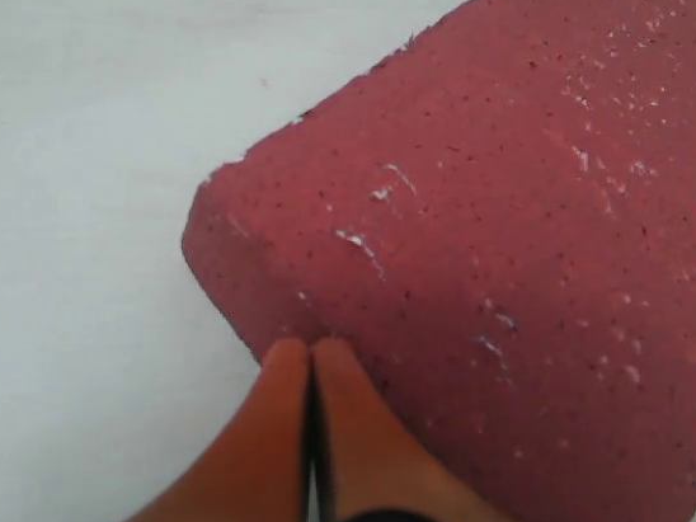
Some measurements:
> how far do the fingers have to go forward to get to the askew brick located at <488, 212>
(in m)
around 0.033 metres
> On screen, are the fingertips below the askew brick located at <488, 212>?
yes
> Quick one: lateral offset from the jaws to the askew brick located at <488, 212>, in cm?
right by 4.0 centimetres
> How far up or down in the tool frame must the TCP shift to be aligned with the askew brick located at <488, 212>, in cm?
up by 2.4 centimetres
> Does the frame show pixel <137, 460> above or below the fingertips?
below
